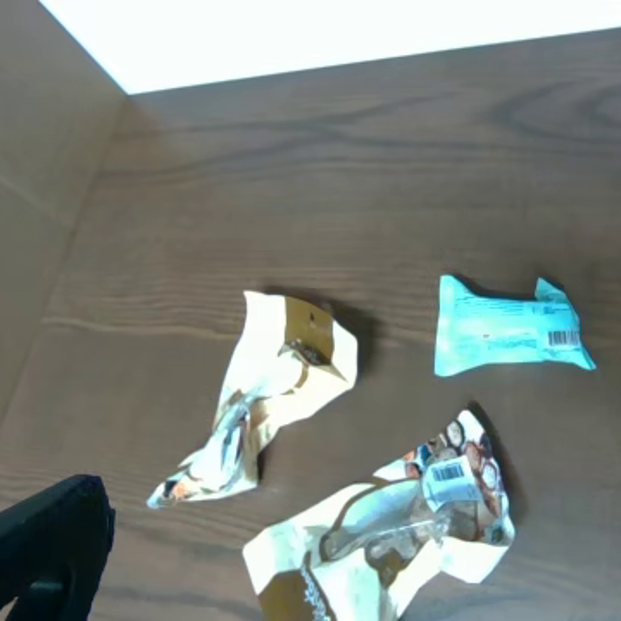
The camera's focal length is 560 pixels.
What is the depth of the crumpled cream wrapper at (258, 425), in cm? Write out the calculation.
True span ≈ 18.3 cm
Edge pixels: (225, 497), (315, 303)
Apparent span = √((315 - 225)² + (497 - 303)²) = 214 px
Distance from the camera = focal length × true span / apparent span = 560 × 18.3 / 214 = 47.9 cm
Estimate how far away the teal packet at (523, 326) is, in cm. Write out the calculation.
True span ≈ 11.3 cm
Edge pixels: (437, 326), (580, 326)
Apparent span = 580 - 437 = 143 px
Distance from the camera = focal length × true span / apparent span = 560 × 11.3 / 143 = 44.3 cm
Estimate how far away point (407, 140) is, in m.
0.594
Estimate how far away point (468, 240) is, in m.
0.526
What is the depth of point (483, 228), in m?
0.525
